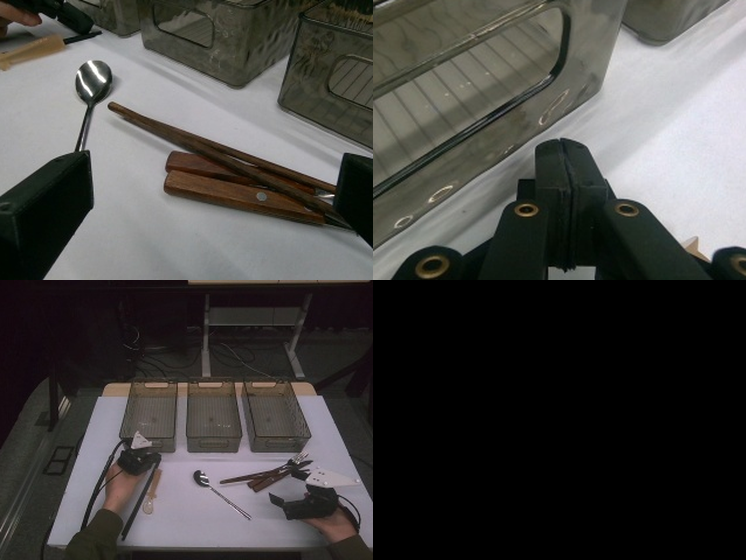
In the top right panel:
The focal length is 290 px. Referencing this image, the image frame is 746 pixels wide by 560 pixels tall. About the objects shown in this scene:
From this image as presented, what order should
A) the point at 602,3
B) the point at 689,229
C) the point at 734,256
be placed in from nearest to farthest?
the point at 734,256 < the point at 602,3 < the point at 689,229

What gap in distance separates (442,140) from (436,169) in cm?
3.5

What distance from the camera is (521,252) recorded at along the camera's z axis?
0.055 meters

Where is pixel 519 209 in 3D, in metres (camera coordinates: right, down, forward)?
(-0.010, 0.017, 0.069)

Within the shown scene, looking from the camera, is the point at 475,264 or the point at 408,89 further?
the point at 408,89

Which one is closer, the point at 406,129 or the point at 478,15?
the point at 478,15

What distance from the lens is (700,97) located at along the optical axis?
0.469 ft

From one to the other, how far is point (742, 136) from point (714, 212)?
4.1cm

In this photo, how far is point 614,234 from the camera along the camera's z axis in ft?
0.211

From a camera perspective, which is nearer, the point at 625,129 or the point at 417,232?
the point at 417,232

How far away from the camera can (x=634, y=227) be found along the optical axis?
64 millimetres

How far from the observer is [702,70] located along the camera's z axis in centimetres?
15.2

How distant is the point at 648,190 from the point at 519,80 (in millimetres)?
77

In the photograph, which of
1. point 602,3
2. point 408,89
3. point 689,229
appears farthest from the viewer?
point 408,89

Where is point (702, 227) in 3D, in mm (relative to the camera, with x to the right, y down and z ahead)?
(53, 33, 112)

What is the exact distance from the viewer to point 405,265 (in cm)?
5.3

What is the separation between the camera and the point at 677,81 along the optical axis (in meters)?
0.147

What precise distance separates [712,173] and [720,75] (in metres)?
0.056

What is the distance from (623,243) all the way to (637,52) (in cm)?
12.0

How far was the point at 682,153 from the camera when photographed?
0.127 meters

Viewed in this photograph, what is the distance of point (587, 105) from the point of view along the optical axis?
13.7 cm

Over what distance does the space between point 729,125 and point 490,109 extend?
108 millimetres

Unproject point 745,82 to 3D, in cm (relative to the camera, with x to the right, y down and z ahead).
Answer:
(9.0, -2.8, 15.0)
